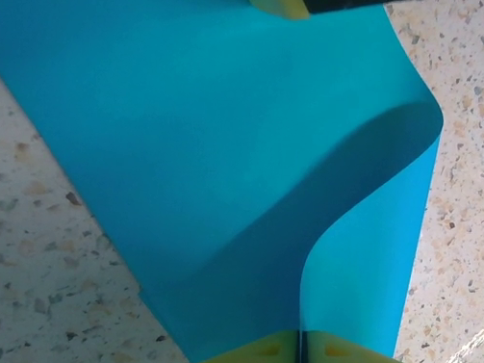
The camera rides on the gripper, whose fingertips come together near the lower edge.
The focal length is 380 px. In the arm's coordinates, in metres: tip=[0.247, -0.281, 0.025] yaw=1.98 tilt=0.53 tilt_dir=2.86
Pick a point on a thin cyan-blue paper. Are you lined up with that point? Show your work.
Thin cyan-blue paper: at (249, 149)
Where the gripper would land: (284, 327)
Gap right in the picture ≈ -0.009 m
Gap up in the picture ≈ 0.050 m
Picture right, in the arm's axes = (cos(yaw), sin(yaw)) = (cos(1.98), sin(1.98)) = (-0.398, 0.917)
Picture up, in the arm's axes = (-sin(yaw), cos(yaw)) = (-0.917, -0.398)
Move = gap right × picture right + gap up × picture up = -0.009 × (-0.398, 0.917) + 0.050 × (-0.917, -0.398) = (-0.042, -0.028) m
Goal = tip + move = (0.247, -0.281) + (-0.042, -0.028) = (0.205, -0.309) m
Length of the move = √((-0.042)² + (-0.028)²) = 0.050 m
Lined up (within 0.02 m)? 0.050 ≥ 0.02, so no
